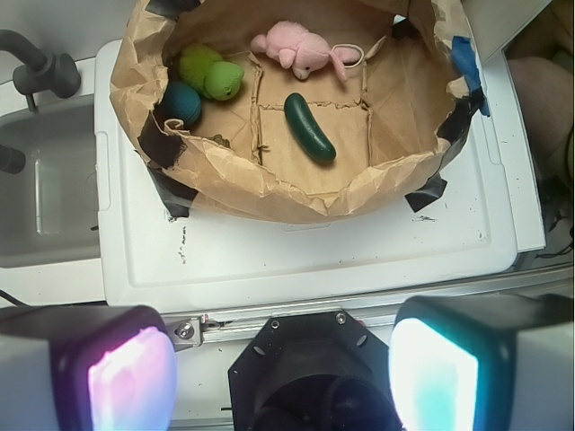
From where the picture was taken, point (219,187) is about 0.176 meters away.
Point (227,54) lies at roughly 0.294 meters from the camera.
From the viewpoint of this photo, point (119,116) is 0.193 meters away.
